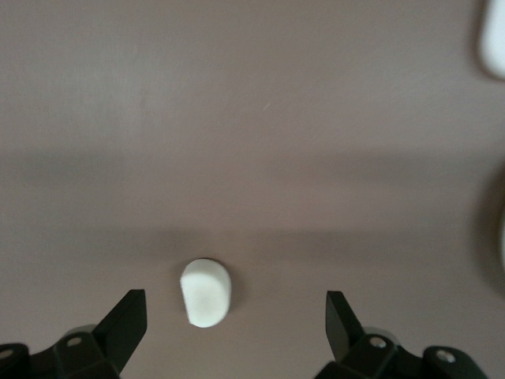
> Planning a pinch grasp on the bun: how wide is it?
4.9 cm.
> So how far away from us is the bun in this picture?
30.0 cm.
